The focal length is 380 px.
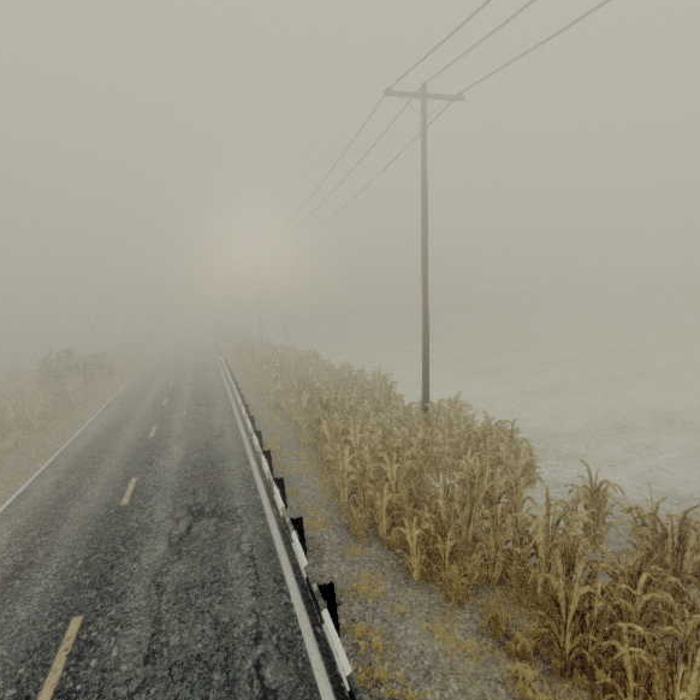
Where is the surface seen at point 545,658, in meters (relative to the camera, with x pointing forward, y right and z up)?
(5.61, 2.75, -4.36)

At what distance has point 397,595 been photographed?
6.92 meters

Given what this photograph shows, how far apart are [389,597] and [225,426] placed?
38.1 ft

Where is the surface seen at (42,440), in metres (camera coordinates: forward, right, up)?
(17.88, -14.60, -4.33)

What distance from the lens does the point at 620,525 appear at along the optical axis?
8738 millimetres

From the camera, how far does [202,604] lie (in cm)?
677

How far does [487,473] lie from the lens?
327 inches

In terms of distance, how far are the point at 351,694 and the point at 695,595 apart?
13.7 feet

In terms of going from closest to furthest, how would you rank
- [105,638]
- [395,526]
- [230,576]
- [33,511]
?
[105,638], [230,576], [395,526], [33,511]

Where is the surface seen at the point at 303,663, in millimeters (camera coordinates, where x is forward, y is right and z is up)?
(5618, -677, -4525)

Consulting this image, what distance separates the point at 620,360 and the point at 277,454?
2324 centimetres

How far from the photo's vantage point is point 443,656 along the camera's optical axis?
575 centimetres

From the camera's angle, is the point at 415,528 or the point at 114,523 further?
the point at 114,523

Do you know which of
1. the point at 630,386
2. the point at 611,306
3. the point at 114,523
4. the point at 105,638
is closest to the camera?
the point at 105,638

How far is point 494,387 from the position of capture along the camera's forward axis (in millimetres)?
21262

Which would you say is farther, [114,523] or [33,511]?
[33,511]

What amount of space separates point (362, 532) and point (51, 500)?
9520 mm

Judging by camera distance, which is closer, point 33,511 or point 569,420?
point 33,511
